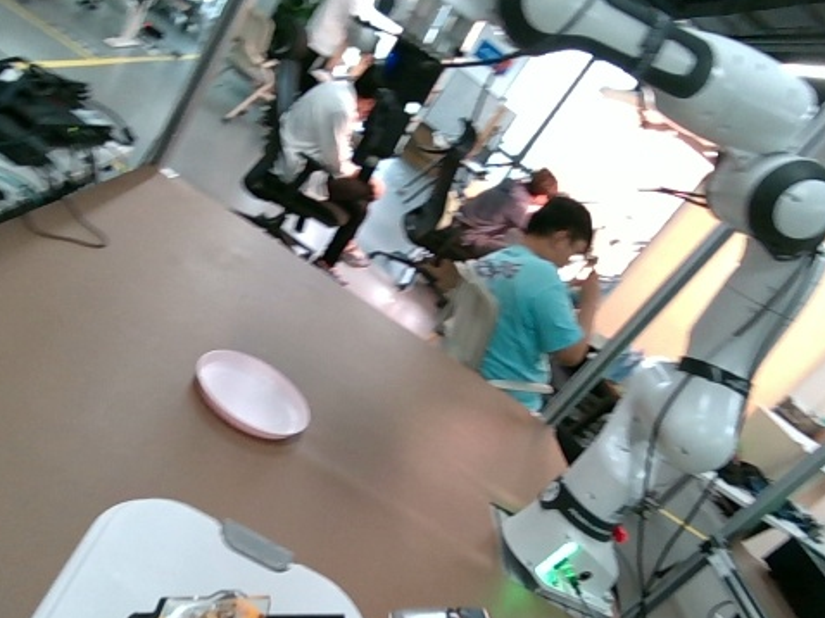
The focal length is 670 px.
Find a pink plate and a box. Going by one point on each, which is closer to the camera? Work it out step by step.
Pink plate: pixel (249, 392), depth ≈ 101.7 cm
Box: pixel (123, 577), depth ≈ 45.4 cm
Compare the depths: 45.4 < 101.7
Closer to the camera: box
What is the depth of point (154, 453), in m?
0.81
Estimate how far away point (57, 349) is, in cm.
85.4
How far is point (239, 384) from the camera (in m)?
1.02
